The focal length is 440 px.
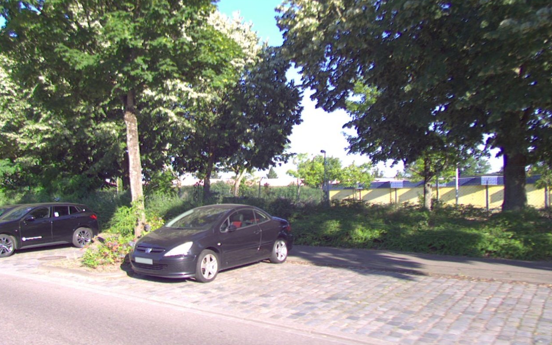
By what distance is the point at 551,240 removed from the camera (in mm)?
10723

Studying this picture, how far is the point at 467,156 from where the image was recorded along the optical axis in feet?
88.0

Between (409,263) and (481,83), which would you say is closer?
(409,263)

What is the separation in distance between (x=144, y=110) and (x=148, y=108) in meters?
0.79

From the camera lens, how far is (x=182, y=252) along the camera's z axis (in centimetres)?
800

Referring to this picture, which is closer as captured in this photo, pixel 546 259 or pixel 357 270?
pixel 357 270

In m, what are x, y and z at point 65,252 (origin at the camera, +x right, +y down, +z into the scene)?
(-6.60, 2.43, 13.04)

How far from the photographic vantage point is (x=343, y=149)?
2849 cm

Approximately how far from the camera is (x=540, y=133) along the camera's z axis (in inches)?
484

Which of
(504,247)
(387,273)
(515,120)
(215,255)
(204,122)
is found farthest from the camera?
(204,122)

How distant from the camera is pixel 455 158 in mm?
29476

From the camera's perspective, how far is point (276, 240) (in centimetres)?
1033

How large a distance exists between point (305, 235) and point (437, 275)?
5.06 m

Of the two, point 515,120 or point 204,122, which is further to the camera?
point 204,122

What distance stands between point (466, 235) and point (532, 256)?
138cm

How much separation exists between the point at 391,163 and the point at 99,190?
18.2 metres

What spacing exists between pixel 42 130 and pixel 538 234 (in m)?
18.7

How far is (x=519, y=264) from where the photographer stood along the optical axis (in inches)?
387

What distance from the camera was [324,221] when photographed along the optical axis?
1384 cm

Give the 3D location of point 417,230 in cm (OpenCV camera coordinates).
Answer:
(371, 152, 1239)

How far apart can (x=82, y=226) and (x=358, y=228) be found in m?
9.04

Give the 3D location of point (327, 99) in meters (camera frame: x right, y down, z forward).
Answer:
(1.74, -2.44, 15.98)

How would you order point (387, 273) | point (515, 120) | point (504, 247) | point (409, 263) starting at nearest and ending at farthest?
point (387, 273) < point (409, 263) < point (504, 247) < point (515, 120)
